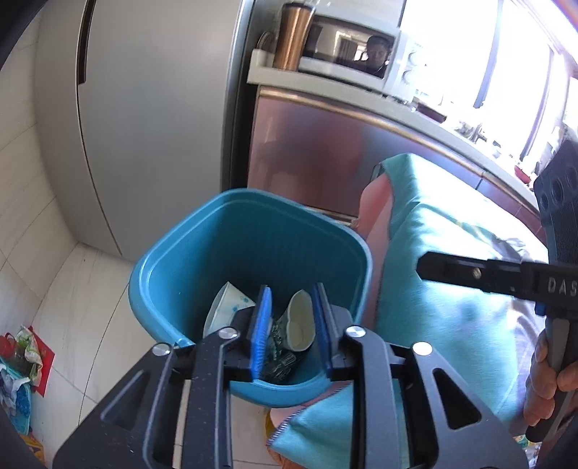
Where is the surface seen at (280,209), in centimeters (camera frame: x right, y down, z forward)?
(-1.3, -2.9, 26.3)

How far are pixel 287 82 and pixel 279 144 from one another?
0.546ft

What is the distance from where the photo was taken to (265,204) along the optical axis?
0.867 ft

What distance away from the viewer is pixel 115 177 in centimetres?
51.8

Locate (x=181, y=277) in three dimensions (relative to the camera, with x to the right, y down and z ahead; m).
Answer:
(-0.120, 0.048, 0.221)

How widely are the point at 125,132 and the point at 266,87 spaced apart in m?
0.390

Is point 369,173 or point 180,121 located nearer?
point 180,121

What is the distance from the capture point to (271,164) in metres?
0.583

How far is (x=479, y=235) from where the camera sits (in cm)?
21.6

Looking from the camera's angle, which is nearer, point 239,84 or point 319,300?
point 319,300

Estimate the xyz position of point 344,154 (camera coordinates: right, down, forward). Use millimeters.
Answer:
(139, -205, 540)

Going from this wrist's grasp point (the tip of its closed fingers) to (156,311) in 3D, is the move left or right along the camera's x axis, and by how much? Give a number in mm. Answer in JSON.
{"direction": "left", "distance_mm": 100}

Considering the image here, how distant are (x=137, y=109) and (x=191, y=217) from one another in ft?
1.410

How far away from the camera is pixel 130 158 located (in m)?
0.475

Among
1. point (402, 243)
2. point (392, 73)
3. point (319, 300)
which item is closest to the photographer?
point (319, 300)

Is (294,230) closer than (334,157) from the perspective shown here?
Yes

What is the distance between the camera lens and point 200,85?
14.07 inches

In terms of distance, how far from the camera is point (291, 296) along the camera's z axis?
31.6 centimetres

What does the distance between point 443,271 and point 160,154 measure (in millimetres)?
600

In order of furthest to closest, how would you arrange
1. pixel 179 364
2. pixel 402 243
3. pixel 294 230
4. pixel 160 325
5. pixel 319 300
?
1. pixel 294 230
2. pixel 402 243
3. pixel 160 325
4. pixel 319 300
5. pixel 179 364

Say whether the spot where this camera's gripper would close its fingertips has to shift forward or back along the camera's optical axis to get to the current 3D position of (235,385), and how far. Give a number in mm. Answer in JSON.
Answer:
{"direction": "back", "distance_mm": 20}

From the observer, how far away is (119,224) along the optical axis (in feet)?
2.164

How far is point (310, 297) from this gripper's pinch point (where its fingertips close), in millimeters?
182

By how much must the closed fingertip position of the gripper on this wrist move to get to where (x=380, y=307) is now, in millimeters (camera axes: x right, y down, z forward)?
(77, 29, 42)

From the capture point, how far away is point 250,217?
0.894 ft

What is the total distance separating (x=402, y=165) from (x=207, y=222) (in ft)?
1.145

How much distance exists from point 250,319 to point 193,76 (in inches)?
18.89
